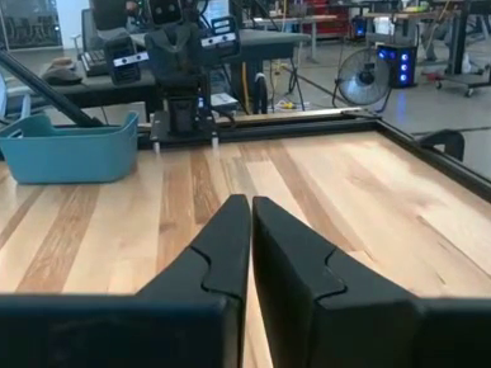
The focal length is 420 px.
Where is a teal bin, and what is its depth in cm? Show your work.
Pixel: (53, 154)
Opposite edges: (2, 149), (136, 147)
Span in the image = sqrt((136 - 2)**2 + (149 - 147)**2) = 134 px
Physical span ~ 19.5 cm
Depth = focal length * physical span / span in the image = 420 * 19.5 / 134 = 61.1 cm
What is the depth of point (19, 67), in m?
0.714
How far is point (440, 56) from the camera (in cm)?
443.2
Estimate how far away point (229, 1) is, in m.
1.041
